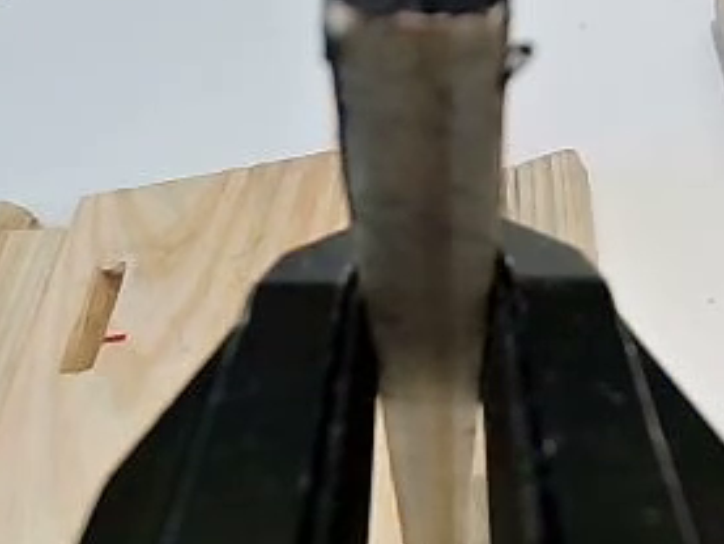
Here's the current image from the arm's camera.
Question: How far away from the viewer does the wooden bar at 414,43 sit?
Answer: approx. 2.1 in

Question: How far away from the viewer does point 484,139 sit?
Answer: approx. 2.5 in

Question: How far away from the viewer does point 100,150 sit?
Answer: approx. 13.6 in

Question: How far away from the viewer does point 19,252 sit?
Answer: approx. 11.5 in

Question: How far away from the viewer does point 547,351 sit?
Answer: approx. 2.8 in

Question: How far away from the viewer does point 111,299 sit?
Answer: approx. 10.4 in

